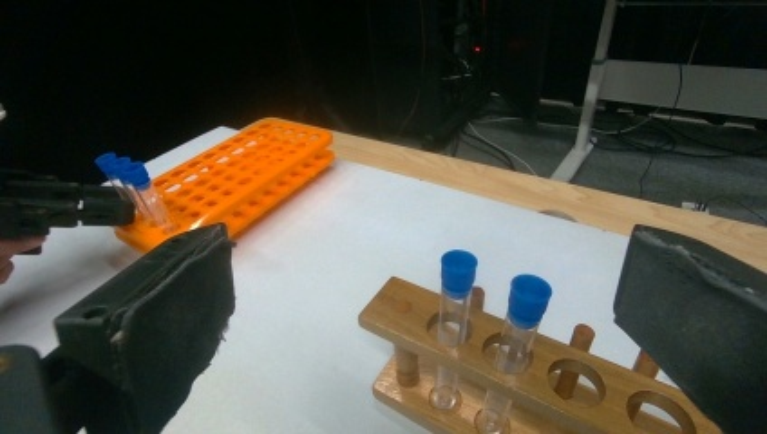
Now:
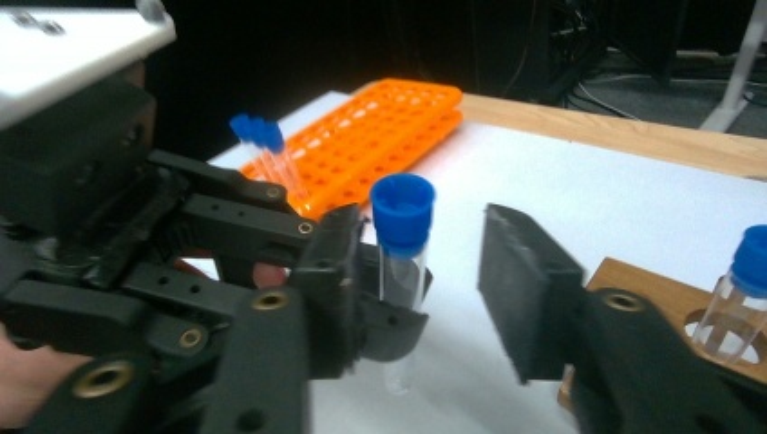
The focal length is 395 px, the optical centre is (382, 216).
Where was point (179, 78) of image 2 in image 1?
[57, 100]
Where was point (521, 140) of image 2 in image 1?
[383, 178]
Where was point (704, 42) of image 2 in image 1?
[563, 94]
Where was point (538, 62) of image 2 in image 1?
[430, 103]
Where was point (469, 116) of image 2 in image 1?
[343, 155]
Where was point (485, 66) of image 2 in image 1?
[384, 103]
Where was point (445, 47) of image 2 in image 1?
[347, 84]
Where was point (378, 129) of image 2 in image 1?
[254, 166]
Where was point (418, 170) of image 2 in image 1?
[291, 204]
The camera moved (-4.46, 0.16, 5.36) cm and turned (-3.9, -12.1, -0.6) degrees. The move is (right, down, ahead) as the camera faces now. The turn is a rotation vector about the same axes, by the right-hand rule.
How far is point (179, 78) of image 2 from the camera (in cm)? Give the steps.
In image 1: (57, 100)
Lens distortion: small
With the camera's turn undone = (57, 100) rotated by (3.9, 12.1, 0.6) degrees = (174, 85)
Shift in y = 85 - 78 = 7 px, too small to triangulate
Depth by eye ≈ 101.1 cm
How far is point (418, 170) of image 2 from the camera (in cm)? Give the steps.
In image 1: (291, 204)
Lens distortion: small
With the camera's turn undone = (291, 204) rotated by (3.9, 12.1, 0.6) degrees = (376, 177)
Shift in x = 376 - 418 = -42 px
Pixels from centre = 376 - 382 = -6 px
Depth = (focal length * move right - pixels from centre * move ahead) / shift = (395 * (-4.46) - (-6) * 5.36) / (-42) = (-1761.7 - (-32.16)) / (-42) = -1729.54 / (-42) = 41.2 cm
